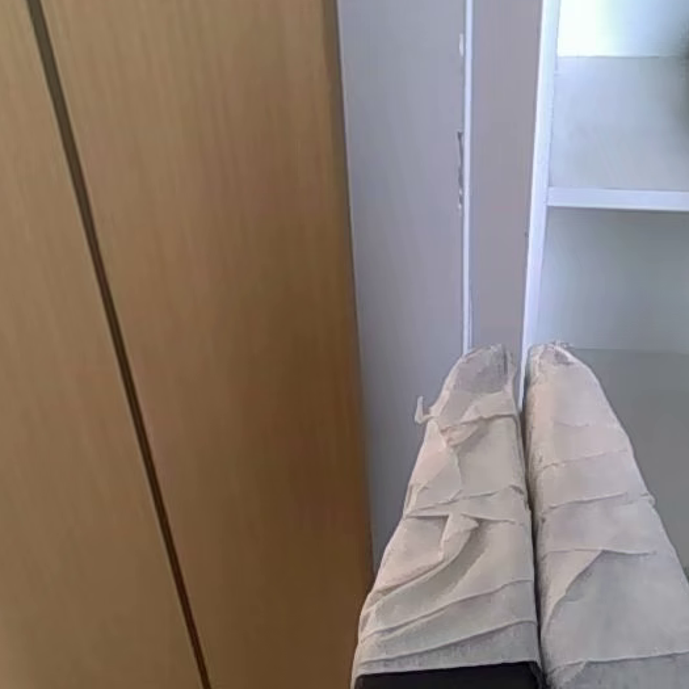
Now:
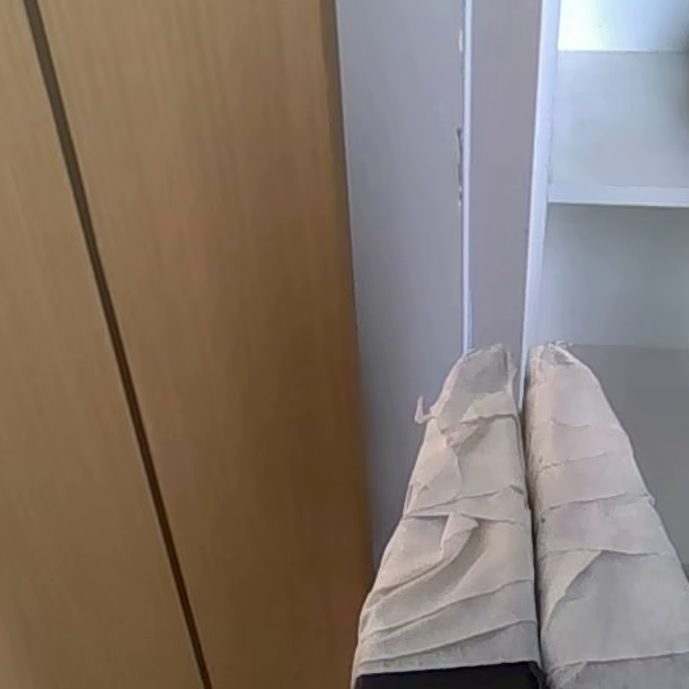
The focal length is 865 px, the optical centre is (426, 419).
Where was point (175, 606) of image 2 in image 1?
[175, 608]
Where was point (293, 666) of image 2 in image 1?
[293, 668]
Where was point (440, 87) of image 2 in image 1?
[441, 91]
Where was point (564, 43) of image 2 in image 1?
[564, 49]
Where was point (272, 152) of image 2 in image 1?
[274, 155]
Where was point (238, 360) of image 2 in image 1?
[239, 362]
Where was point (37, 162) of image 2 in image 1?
[40, 164]
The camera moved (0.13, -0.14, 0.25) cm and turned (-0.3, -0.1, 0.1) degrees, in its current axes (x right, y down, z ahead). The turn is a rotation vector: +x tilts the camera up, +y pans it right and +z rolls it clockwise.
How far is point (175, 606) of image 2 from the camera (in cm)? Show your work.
In image 1: (175, 608)
Lens distortion: small
Corrected for the turn = (175, 608) rotated by (0.3, 0.1, -0.1) degrees = (177, 604)
Parallax in x = 177 - 175 = 2 px, too small to triangulate
Depth: about 77.7 cm
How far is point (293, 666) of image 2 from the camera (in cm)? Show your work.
In image 1: (293, 668)
Lens distortion: small
Corrected for the turn = (293, 668) rotated by (0.3, 0.1, -0.1) degrees = (295, 663)
Parallax in y = 663 - 666 = -3 px, too small to triangulate
Depth: about 82.9 cm
